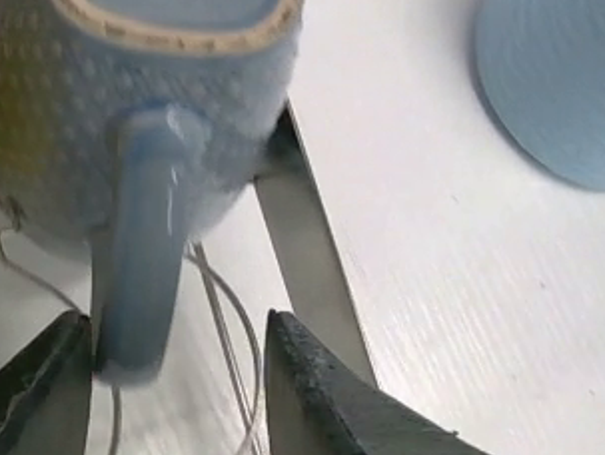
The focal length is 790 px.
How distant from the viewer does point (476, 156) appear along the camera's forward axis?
0.31 meters

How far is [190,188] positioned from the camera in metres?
0.13

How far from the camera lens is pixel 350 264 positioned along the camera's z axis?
275mm

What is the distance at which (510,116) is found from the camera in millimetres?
313

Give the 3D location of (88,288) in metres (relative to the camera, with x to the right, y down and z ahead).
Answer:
(-0.065, 0.019, 0.233)

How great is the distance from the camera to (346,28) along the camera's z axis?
0.30 m

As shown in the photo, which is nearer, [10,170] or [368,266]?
[10,170]

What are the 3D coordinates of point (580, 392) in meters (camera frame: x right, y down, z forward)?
(0.099, 0.060, 0.300)

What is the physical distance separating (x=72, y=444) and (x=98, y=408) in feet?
0.37

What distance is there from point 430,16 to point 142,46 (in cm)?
22.8

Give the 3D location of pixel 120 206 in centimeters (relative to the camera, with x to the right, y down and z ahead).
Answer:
(-3.1, -0.4, 12.9)

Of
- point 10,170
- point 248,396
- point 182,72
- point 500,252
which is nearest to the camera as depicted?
point 182,72

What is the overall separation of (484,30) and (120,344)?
229 mm

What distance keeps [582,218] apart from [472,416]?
97 millimetres

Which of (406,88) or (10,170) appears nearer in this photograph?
(10,170)

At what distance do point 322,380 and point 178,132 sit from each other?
0.04 m

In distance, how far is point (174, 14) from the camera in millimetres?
116

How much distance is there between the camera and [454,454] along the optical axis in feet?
0.28

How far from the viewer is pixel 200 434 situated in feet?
0.78

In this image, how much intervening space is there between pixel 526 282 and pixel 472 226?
2.9 centimetres

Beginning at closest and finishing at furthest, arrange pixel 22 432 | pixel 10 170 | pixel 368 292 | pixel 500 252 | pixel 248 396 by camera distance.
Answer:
pixel 22 432, pixel 10 170, pixel 248 396, pixel 368 292, pixel 500 252

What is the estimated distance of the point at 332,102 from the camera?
0.953 feet

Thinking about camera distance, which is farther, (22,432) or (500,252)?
(500,252)
